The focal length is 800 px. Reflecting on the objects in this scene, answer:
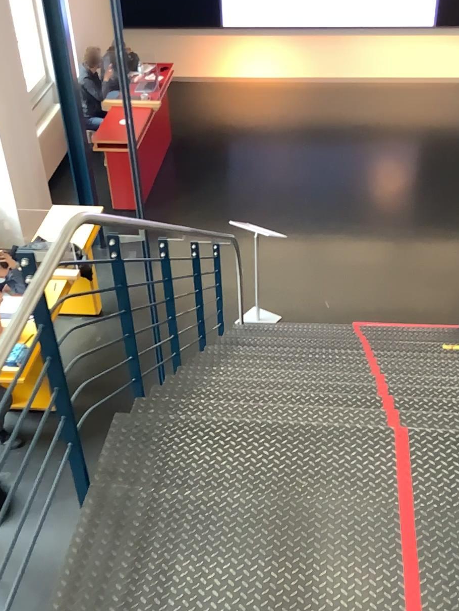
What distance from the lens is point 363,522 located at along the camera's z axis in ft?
8.79

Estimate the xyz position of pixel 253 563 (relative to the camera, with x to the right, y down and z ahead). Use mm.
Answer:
(80, 846, 2568)

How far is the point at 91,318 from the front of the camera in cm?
298

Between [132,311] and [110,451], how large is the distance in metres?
0.82

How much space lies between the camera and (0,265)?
2.33 meters

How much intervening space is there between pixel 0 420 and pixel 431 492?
4.93 feet

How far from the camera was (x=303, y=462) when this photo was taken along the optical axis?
2.93m

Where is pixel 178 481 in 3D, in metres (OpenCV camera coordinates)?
(-0.19, 0.64, 2.88)

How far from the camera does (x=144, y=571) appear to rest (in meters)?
2.56

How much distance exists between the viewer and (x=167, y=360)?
4.37m

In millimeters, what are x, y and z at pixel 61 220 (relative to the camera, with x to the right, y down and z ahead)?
(-524, -263, 2522)

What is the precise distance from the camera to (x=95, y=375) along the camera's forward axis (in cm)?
311

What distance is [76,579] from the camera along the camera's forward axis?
253cm

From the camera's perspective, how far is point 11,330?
2.05 m

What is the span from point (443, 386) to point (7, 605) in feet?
7.87
